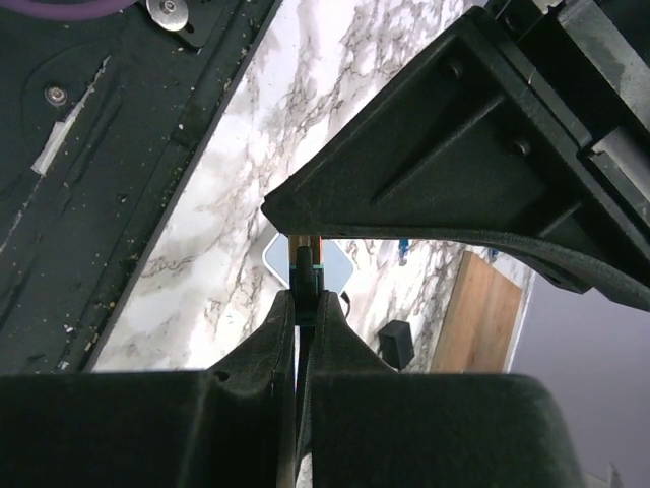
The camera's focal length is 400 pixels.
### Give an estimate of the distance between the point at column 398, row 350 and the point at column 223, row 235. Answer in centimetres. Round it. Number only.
26

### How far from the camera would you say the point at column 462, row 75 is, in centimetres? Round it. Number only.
12

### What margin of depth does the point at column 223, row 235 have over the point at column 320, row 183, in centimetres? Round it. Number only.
21

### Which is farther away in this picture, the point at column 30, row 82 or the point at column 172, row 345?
point at column 172, row 345

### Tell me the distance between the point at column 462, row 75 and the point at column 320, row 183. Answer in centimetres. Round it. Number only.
5

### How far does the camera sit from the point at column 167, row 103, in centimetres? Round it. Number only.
30

